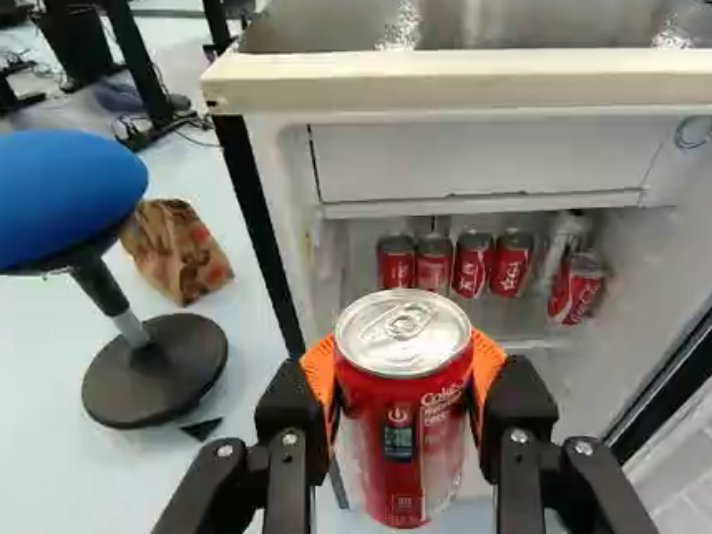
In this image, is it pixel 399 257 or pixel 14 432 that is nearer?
pixel 399 257

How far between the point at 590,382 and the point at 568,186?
34.2 cm

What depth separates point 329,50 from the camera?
0.271m

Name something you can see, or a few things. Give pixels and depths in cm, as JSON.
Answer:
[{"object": "fridge", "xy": [516, 80], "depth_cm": 23.5}, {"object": "blue stool", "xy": [29, 199], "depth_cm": 59.0}, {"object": "patterned bag", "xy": [178, 252], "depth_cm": 112.5}, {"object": "red can", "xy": [400, 435], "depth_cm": 15.9}]

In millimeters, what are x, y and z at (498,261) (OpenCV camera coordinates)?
(197, -8, 526)

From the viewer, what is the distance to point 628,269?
1.488 feet

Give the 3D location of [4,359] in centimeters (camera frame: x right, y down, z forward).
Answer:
(-93.0, 24.7, 114.5)

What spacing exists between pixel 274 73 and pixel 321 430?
0.204 meters

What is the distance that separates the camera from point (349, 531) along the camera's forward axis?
0.744 meters

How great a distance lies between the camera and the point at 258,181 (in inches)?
10.98

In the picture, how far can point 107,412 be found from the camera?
893 millimetres

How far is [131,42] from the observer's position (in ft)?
5.949

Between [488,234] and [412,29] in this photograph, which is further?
[488,234]

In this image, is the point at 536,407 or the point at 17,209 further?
the point at 17,209

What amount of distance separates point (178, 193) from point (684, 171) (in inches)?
68.28

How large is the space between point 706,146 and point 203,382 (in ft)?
3.113

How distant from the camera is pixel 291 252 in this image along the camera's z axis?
0.321 meters

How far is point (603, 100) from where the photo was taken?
0.778 ft
